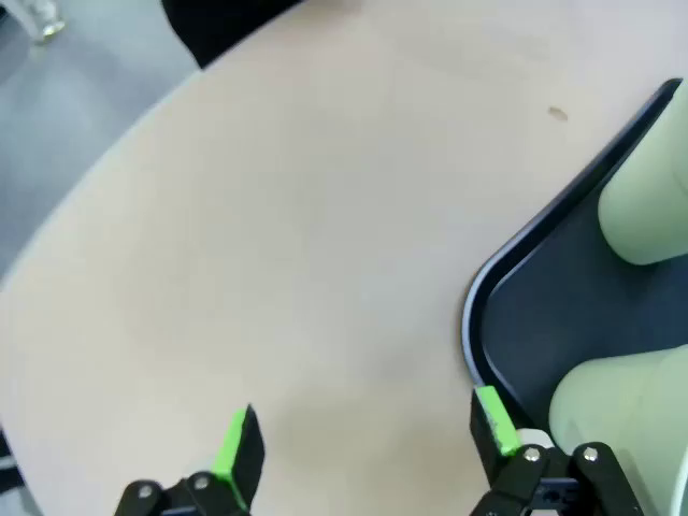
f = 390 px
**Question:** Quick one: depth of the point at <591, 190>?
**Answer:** 22.9 cm

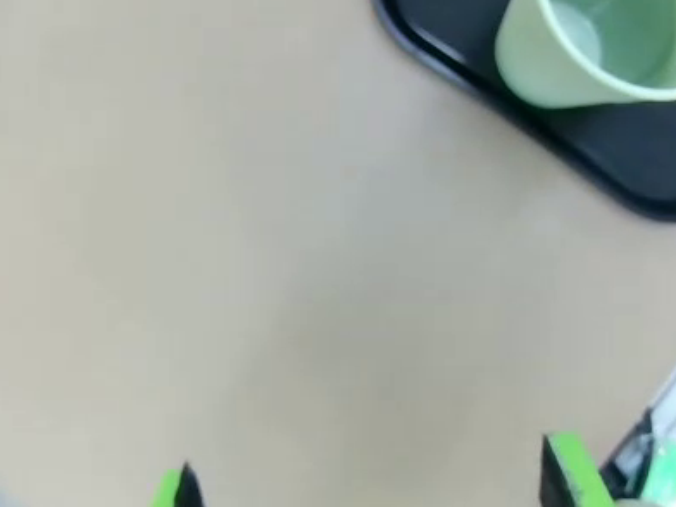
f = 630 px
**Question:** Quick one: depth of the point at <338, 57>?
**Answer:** 35.5 cm

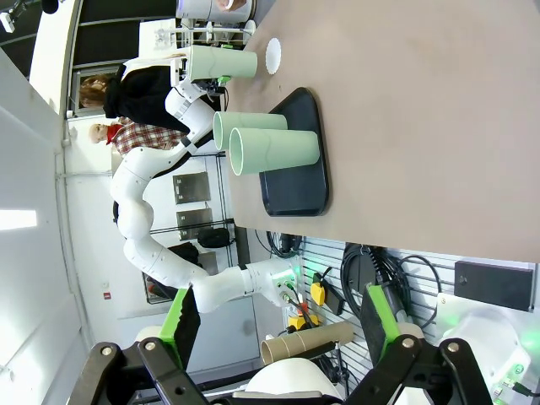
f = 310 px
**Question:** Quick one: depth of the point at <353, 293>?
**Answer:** 76.8 cm

